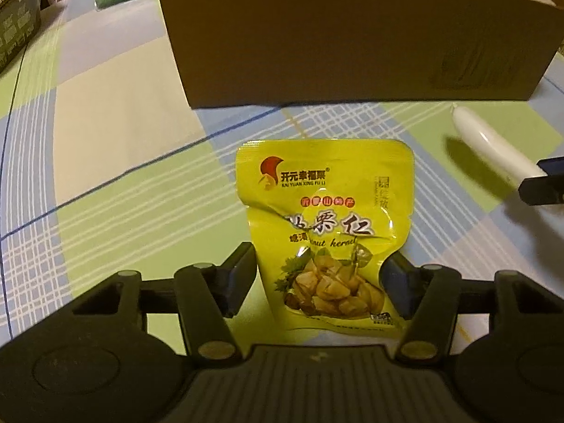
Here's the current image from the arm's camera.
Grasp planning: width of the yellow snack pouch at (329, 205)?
6.8 centimeters
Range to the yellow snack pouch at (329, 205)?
14.8 centimeters
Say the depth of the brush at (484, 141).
21.4 centimeters
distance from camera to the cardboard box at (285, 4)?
21.2 centimeters
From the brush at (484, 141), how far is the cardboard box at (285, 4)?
16.2 centimeters
